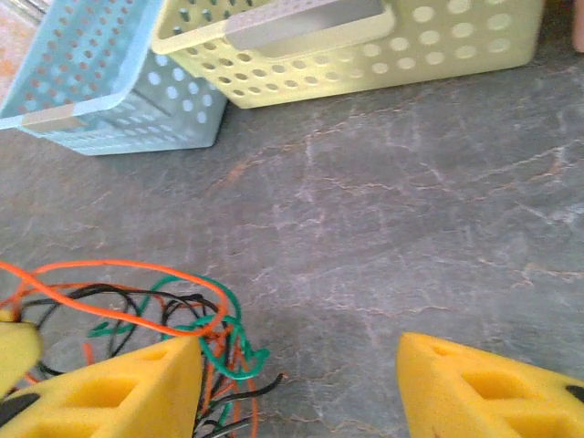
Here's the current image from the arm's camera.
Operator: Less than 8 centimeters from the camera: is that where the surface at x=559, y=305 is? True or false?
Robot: false
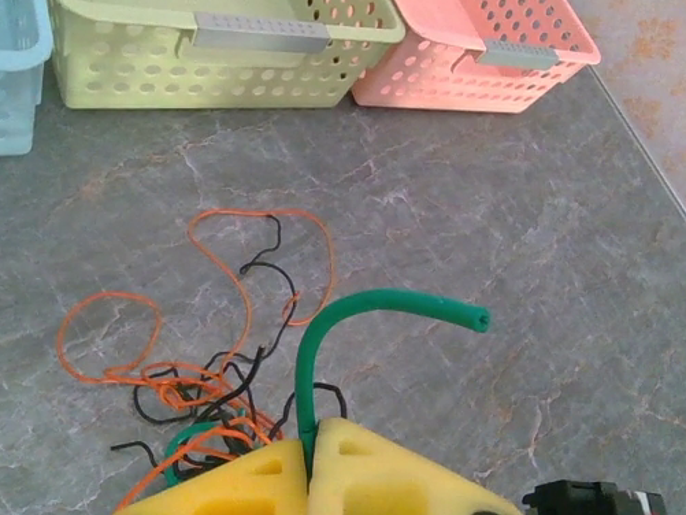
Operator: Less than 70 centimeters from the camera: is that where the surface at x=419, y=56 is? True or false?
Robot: true
